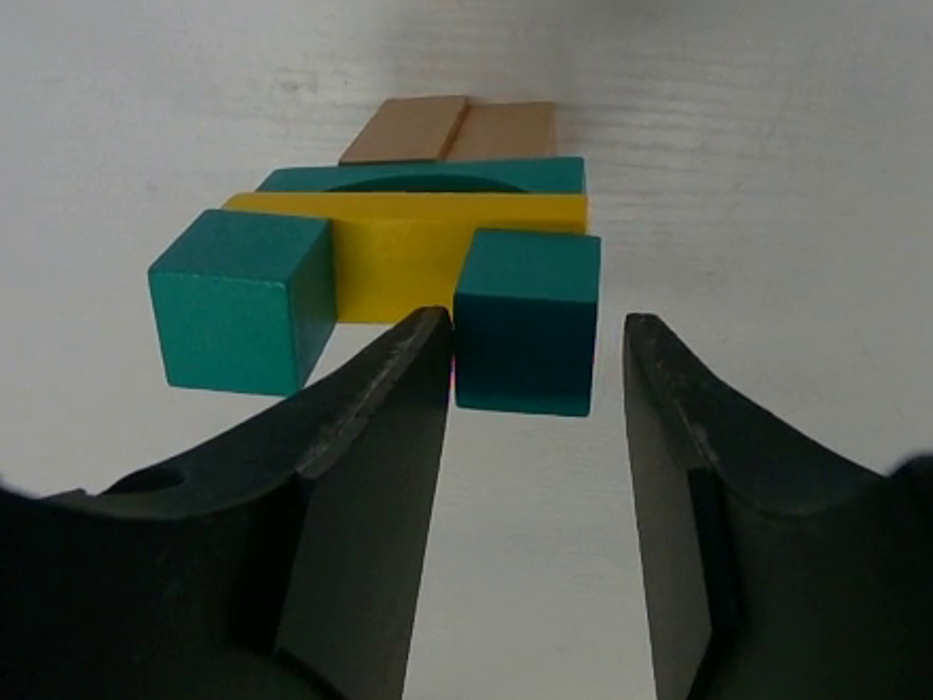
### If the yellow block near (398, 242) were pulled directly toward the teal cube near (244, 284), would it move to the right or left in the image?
left

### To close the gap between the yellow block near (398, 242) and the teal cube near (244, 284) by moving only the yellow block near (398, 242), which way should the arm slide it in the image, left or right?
left

